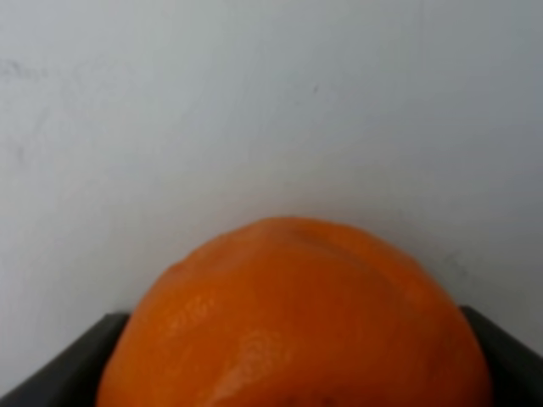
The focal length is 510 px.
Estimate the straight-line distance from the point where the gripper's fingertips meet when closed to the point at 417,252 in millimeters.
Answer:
36

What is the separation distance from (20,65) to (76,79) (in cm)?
1.1

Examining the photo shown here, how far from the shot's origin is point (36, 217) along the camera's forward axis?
0.113 m

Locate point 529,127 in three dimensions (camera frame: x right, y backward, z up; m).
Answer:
(0.058, -0.115, 0.018)

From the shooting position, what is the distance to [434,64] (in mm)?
109

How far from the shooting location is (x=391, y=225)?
0.119 meters

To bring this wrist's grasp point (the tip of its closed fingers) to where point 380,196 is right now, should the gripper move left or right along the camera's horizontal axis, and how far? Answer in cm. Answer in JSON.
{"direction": "right", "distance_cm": 2.0}

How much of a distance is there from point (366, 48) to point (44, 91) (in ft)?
0.220

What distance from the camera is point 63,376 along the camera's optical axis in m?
0.100

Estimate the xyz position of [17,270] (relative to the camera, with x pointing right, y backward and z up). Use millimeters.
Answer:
(-57, -116, -14)

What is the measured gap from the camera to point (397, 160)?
4.52 inches

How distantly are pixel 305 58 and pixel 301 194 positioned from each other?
0.096ft

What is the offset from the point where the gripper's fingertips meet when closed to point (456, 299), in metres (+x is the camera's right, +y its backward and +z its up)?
(0.041, -0.006, 0.008)

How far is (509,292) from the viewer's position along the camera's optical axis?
0.126 metres

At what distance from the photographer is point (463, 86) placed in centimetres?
11.1

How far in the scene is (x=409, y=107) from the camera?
11.2cm

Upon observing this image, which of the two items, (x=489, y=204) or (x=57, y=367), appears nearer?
(x=57, y=367)

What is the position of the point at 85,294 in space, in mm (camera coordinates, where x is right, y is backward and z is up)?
(-43, -119, -20)

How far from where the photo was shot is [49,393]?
0.095 metres

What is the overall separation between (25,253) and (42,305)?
0.013 metres

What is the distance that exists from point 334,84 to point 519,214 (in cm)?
5.4

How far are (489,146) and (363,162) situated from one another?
28mm
